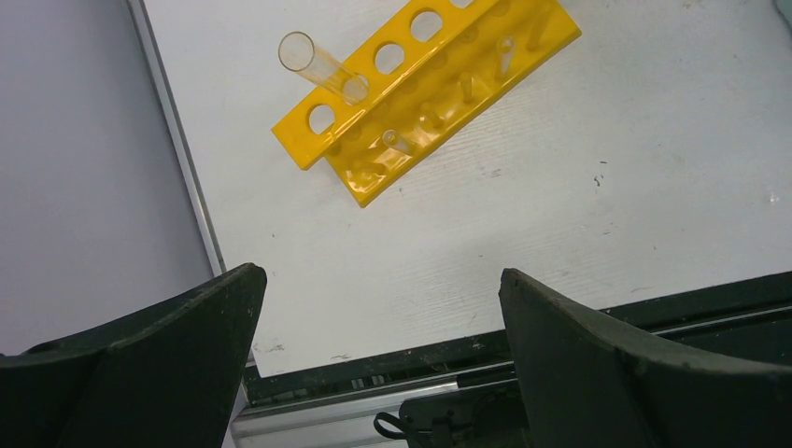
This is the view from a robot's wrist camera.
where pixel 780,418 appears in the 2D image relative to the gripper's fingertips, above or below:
Below
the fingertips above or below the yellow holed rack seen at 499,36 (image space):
Below
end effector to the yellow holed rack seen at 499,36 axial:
24.8 cm
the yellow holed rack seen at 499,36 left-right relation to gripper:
Right
